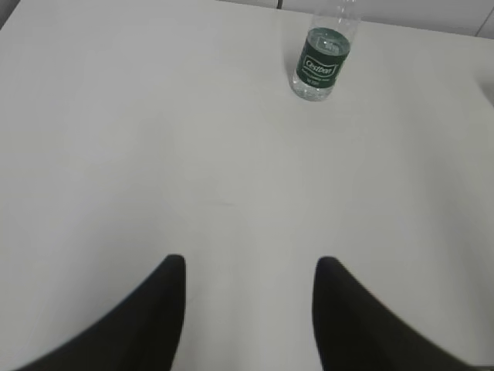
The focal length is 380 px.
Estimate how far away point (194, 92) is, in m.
0.51
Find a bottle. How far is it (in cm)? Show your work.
Pixel: (336, 19)
Opposite edges: (305, 41), (346, 55)
Apparent span = √((346 − 305)² + (55 − 41)²) = 43 px
Actual span ≈ 5.4 cm
Depth = focal length × actual span ÷ apparent span = 380 × 5.4 ÷ 43 = 47.7 cm
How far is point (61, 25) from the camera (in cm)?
55.7
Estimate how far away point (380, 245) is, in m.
0.40
